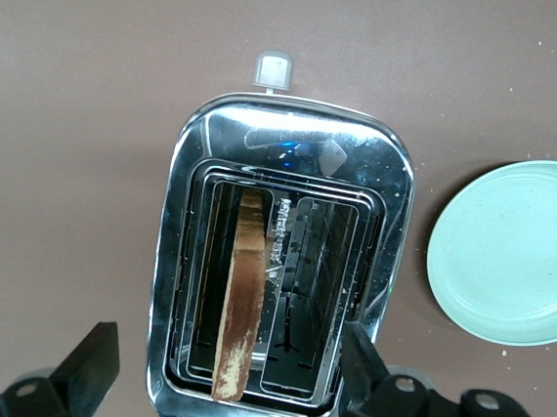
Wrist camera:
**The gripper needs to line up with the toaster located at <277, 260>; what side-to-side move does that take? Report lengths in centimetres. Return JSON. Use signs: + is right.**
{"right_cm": 2.4}

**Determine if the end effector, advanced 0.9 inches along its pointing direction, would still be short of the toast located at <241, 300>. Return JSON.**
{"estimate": true}

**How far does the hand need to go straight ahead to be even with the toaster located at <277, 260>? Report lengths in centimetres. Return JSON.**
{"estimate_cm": 7.2}

